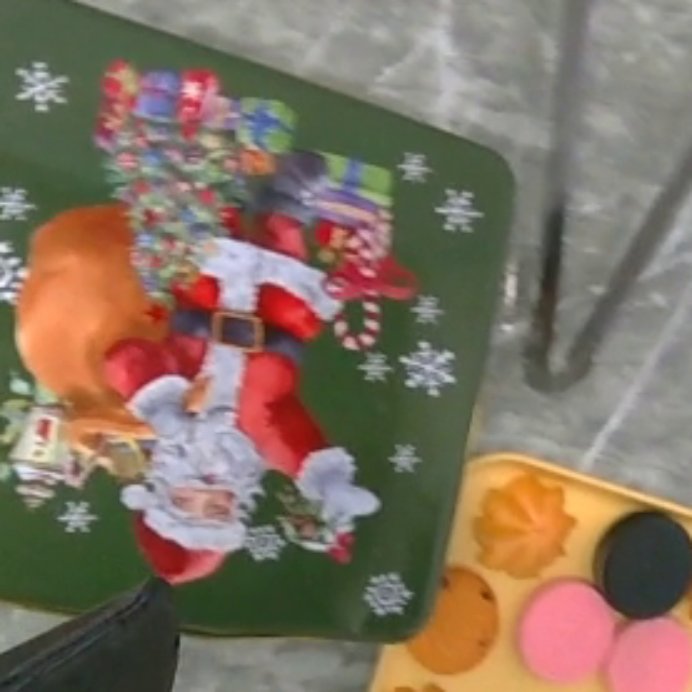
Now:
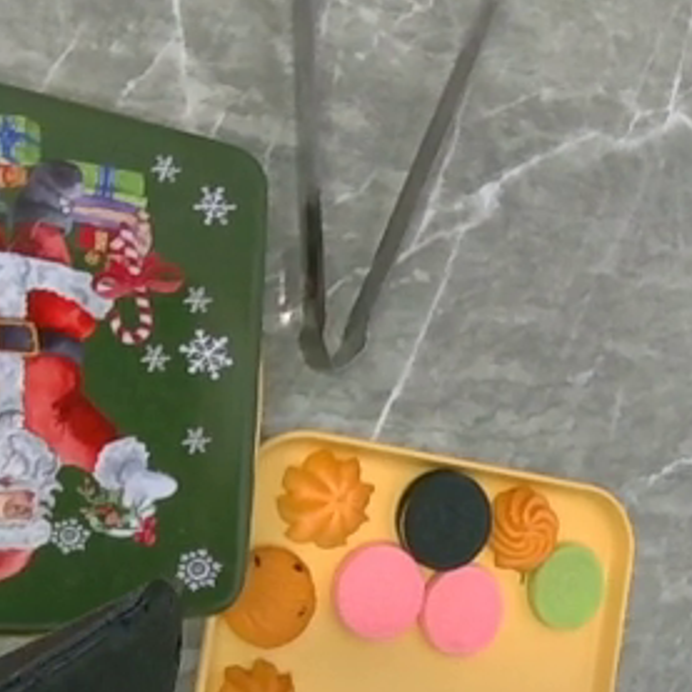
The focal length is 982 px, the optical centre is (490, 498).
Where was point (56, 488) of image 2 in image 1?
[257, 492]
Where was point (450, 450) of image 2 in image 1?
[662, 491]
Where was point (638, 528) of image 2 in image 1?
out of view
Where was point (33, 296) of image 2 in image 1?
[263, 289]
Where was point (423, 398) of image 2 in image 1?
[641, 432]
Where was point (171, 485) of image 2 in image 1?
[372, 503]
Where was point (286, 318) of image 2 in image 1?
[510, 330]
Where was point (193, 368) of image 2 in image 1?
[412, 381]
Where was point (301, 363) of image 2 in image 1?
[519, 380]
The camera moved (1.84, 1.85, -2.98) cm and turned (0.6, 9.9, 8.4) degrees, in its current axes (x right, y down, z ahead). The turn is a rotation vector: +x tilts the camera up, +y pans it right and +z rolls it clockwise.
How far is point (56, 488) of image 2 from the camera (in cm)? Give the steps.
Same point in image 1: (257, 492)
Lens distortion: small
With the camera's turn undone = (257, 492) rotated by (-0.6, -9.9, -8.4) degrees = (71, 551)
Shift in y = 551 − 488 = 63 px
Pixels from centre = 551 − 498 = 53 px
Depth = (focal length × move down − pixels from centre × move ahead) / shift = (982 × 1.85 − 53 × (-2.98)) / 63 = (1816.7 − (-157.94)) / 63 = 1974.64 / 63 = 31.3 cm
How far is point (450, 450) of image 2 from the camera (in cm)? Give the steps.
Same point in image 1: (662, 491)
Lens distortion: small
With the camera's turn undone = (662, 491) rotated by (-0.6, -9.9, -8.4) degrees = (489, 489)
Shift in x = 489 − 450 = 39 px
Pixels from centre = 489 − 490 = -1 px
Depth = (focal length × move right − pixels from centre × move ahead) / shift = (982 × 1.84 − (-1) × (-2.98)) / 39 = (1806.88 − 2.98) / 39 = 1803.9 / 39 = 46.3 cm
